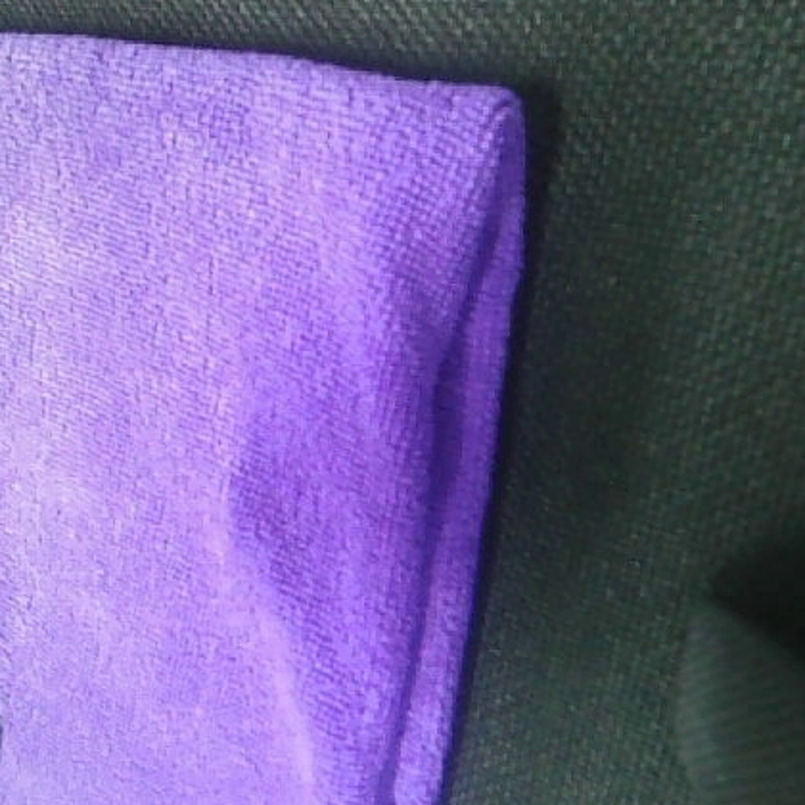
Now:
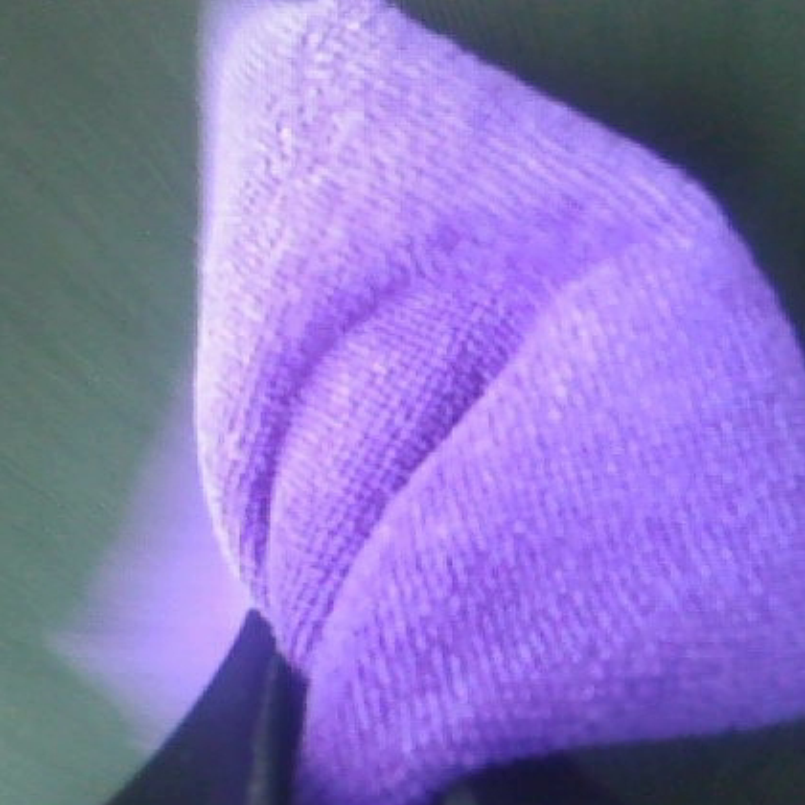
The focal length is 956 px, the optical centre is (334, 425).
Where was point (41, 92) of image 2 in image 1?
out of view
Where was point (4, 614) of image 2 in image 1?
out of view
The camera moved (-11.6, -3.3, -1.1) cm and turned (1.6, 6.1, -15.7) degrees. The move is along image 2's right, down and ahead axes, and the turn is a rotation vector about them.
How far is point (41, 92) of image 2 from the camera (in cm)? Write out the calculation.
In image 1: out of view, so can't triangulate
Depth by eye ≈ 25.2 cm
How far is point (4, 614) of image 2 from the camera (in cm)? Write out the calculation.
In image 1: out of view, so can't triangulate
Depth by eye ≈ 26.5 cm
